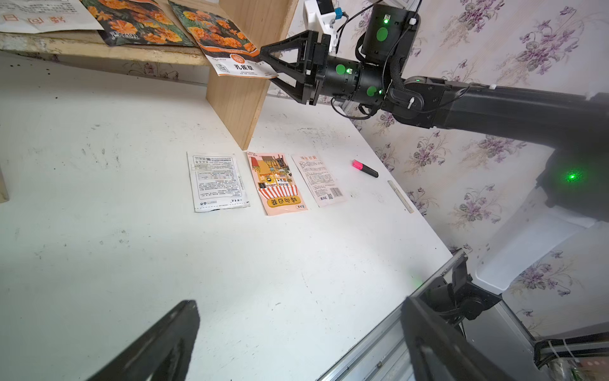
Input: is the white printed packet at pixel <219, 191> left of the jaws
Return a boolean.
Output: True
Input: What's the camera's distance to the white printed packet at pixel <219, 191>? Roughly is fine.
Output: That's 441 millimeters.
